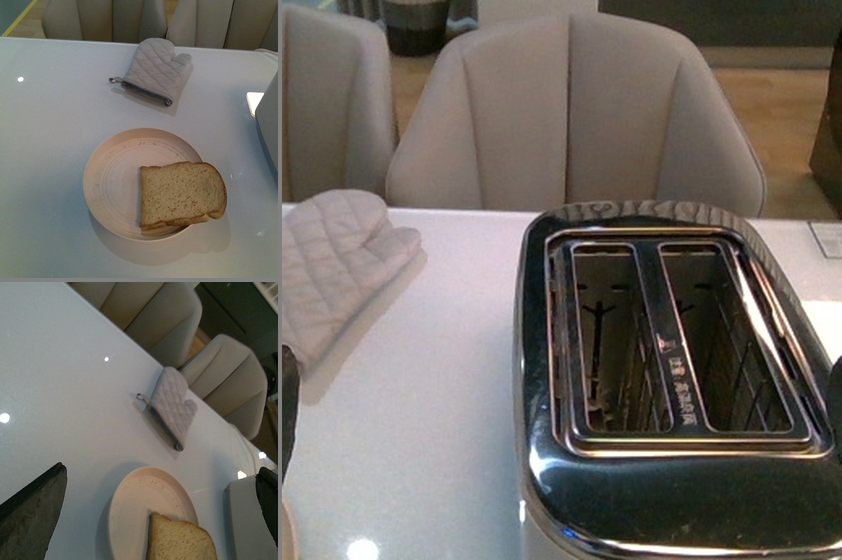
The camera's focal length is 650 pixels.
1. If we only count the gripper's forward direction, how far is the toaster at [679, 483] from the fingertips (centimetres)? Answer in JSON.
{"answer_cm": 9.7}
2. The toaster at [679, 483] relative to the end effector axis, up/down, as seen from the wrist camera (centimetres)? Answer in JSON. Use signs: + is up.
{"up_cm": -14.9}
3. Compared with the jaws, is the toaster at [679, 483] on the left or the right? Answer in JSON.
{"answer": "right"}
